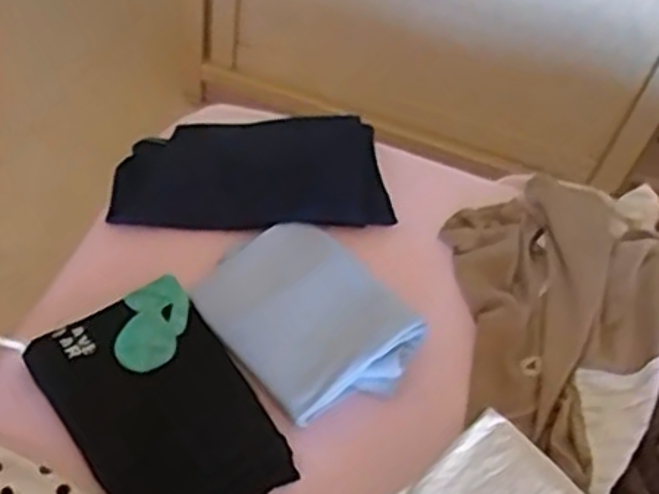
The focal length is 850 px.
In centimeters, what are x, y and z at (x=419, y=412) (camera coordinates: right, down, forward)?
(8.5, 15.9, 84.6)

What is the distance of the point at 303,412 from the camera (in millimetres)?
801

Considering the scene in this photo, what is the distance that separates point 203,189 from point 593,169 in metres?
0.824

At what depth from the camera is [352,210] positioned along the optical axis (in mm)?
965

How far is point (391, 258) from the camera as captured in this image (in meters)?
0.944

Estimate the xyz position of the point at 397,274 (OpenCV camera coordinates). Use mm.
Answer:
(72, 29, 933)

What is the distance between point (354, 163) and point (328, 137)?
4.7cm

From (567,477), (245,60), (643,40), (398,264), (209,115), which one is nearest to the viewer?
(567,477)

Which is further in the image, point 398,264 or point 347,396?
point 398,264

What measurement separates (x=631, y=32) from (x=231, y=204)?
0.683 meters

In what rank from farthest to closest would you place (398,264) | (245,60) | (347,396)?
(245,60), (398,264), (347,396)

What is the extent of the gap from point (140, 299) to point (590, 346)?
0.450m

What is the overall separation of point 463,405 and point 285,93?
2.944ft

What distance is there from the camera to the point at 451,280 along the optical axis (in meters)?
0.935

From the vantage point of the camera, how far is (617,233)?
96.1 cm

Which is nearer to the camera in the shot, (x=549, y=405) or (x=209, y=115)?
(x=549, y=405)

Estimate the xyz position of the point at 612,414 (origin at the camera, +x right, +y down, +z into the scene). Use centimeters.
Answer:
(26.4, 15.5, 84.1)

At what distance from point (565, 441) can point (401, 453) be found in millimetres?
148

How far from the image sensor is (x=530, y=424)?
82.7 centimetres

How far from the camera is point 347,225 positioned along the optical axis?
958mm

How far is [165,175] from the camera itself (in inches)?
37.83

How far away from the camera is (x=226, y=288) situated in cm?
87.1
